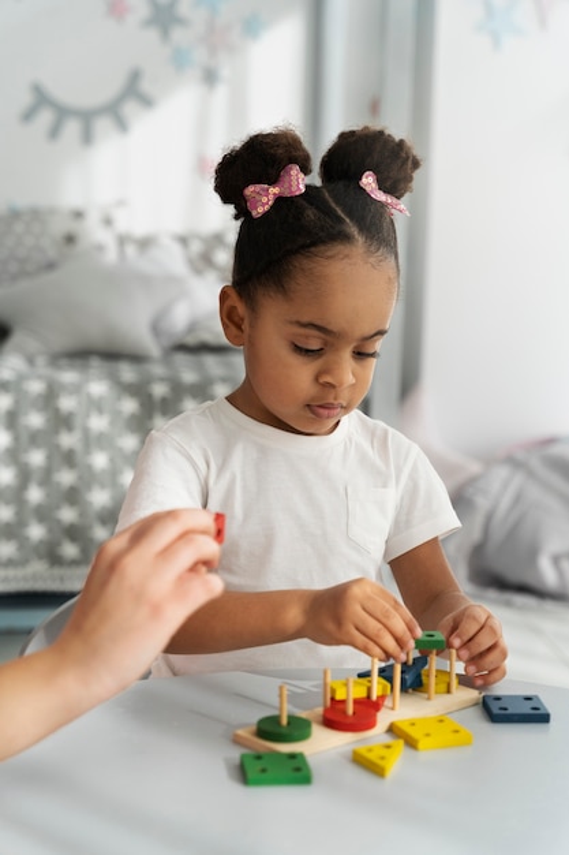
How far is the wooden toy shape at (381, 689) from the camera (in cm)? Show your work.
Endpoints: (360, 686), (390, 685)
True span ≈ 2.4 cm
Span in pixels = sqrt((390 - 360)^2 + (686 - 685)^2) = 30 px
Focal length ≈ 1140 px
Depth = focal length * true span / span in pixels = 1140 * 2.4 / 30 = 91.2 cm
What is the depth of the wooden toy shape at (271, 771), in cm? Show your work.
Endpoints: (240, 769), (310, 768)
True span ≈ 4.6 cm
Span in pixels = sqrt((310 - 240)^2 + (769 - 768)^2) = 70 px
Depth = focal length * true span / span in pixels = 1140 * 4.6 / 70 = 74.9 cm
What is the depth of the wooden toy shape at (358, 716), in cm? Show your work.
Endpoints: (322, 716), (377, 716)
True span ≈ 4.1 cm
Span in pixels = 377 - 322 = 55 px
Depth = focal length * true span / span in pixels = 1140 * 4.1 / 55 = 85.0 cm
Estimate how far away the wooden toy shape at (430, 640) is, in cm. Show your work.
Endpoints: (414, 642), (445, 642)
True span ≈ 2.5 cm
Span in pixels = 445 - 414 = 31 px
Depth = focal length * true span / span in pixels = 1140 * 2.5 / 31 = 91.9 cm
